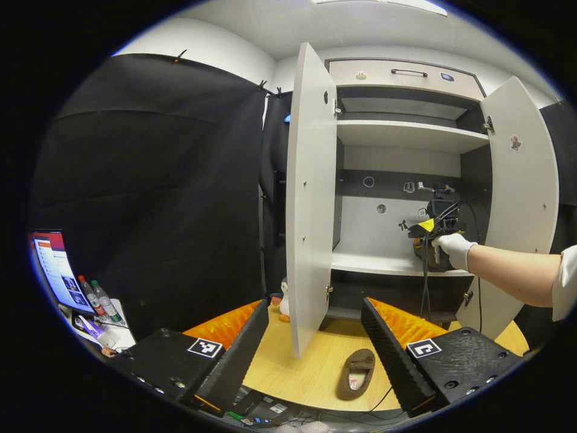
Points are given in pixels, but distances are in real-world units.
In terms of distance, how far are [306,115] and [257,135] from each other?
0.916 meters

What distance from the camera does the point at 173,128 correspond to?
671mm

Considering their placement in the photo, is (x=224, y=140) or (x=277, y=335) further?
(x=224, y=140)

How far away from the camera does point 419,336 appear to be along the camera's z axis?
0.068 meters

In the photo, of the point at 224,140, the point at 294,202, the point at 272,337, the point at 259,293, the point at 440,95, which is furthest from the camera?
the point at 259,293

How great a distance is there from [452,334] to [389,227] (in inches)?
29.49

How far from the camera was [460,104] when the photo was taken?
1.063 feet

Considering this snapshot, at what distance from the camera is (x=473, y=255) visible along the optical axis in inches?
8.87

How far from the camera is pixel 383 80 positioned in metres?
0.382

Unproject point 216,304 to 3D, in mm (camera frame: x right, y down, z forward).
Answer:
(-459, 586, 997)

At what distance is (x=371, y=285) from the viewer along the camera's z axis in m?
0.682

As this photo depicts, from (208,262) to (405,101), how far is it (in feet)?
3.983

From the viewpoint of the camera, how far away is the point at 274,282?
52.11 inches

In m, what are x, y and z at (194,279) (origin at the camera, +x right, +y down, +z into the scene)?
(-0.515, 0.370, 0.887)

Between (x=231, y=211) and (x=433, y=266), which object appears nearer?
(x=433, y=266)

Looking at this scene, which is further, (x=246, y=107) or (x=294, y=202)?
(x=246, y=107)

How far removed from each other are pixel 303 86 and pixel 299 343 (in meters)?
0.562

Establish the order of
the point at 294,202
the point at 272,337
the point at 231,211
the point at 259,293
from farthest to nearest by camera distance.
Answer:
the point at 259,293 → the point at 231,211 → the point at 272,337 → the point at 294,202

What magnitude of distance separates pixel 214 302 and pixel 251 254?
0.433 m

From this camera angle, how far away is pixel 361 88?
442 millimetres

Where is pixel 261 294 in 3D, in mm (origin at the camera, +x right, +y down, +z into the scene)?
(-221, 654, 1324)

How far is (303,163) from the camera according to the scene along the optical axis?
0.963ft

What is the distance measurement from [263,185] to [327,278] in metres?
0.842
